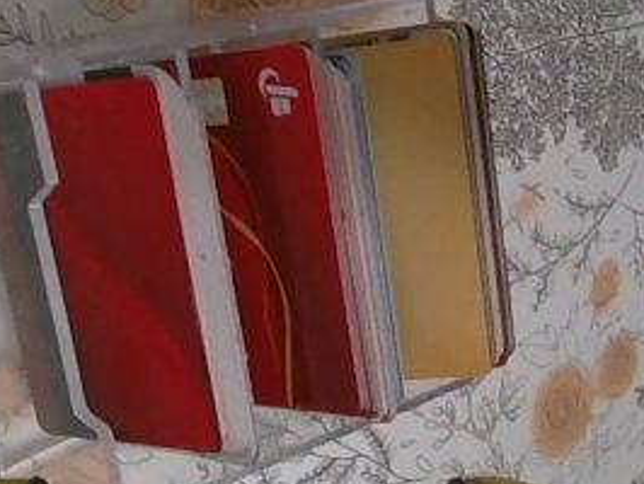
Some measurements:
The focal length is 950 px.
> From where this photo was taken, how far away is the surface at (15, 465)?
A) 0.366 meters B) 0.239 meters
B
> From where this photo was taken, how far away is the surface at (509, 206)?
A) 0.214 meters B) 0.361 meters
B
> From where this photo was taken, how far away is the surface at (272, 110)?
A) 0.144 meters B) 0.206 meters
B
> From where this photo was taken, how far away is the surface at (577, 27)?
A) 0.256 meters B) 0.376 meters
B
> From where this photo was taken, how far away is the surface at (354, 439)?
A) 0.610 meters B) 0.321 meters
B
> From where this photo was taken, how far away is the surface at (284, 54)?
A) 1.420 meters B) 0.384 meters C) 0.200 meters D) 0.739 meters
C
